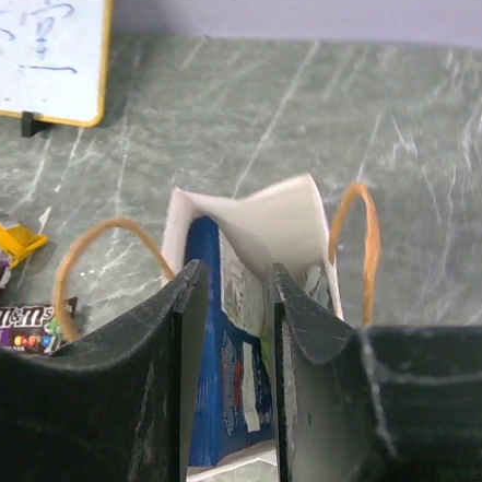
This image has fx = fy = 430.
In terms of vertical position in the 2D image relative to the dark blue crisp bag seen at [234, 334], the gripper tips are further up.
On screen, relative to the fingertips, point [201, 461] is lower.
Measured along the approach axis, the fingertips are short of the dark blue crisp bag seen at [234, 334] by 3 cm.
